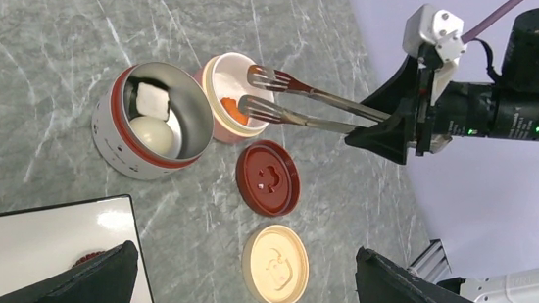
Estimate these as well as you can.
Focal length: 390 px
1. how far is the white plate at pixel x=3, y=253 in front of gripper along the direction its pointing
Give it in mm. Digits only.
97
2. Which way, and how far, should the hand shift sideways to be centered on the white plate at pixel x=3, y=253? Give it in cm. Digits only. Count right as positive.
-22.0
